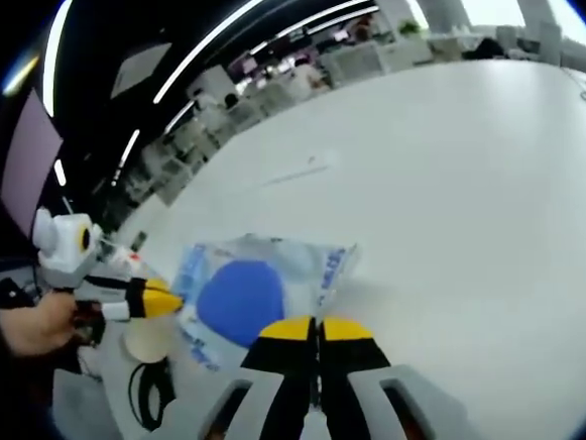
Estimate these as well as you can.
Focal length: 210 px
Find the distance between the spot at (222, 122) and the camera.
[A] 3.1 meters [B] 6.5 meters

[A]

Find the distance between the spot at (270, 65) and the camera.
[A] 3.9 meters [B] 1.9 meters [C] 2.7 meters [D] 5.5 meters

[C]

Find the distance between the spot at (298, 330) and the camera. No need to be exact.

0.1 meters.

